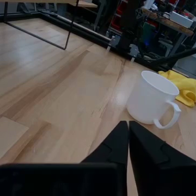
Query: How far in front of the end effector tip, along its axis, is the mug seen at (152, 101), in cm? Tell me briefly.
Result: Still 22.4 cm.
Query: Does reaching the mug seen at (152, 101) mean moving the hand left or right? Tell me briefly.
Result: Right, as far as I can tell.
